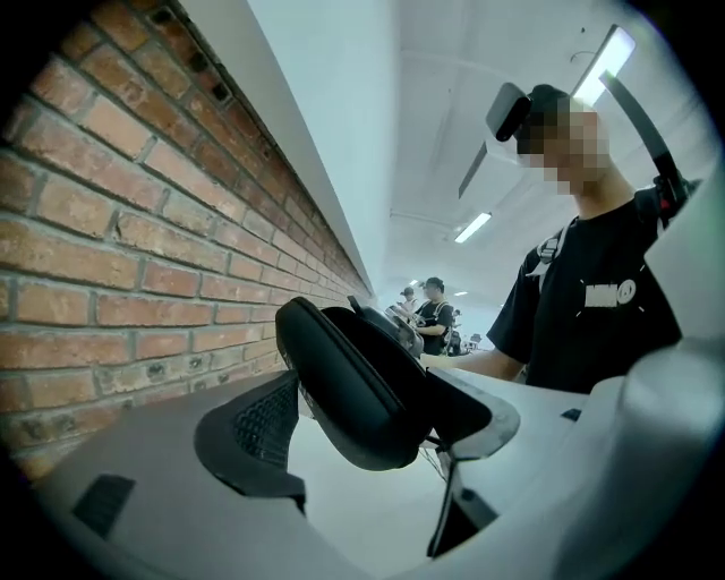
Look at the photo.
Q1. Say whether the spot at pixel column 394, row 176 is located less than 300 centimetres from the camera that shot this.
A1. yes

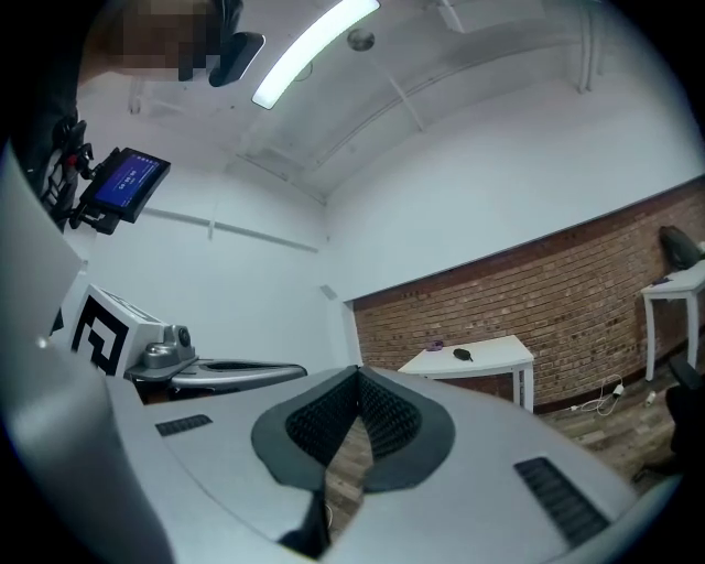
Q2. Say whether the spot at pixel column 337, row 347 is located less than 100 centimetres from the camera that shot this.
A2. no

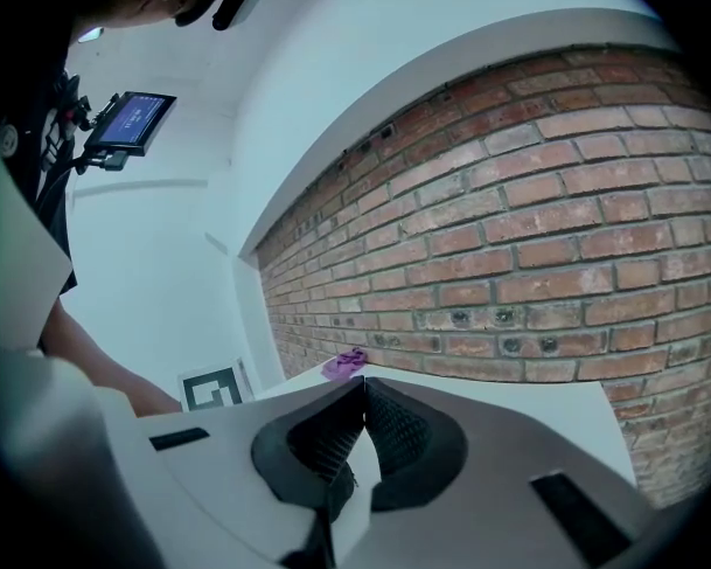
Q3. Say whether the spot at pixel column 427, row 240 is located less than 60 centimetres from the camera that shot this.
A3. yes

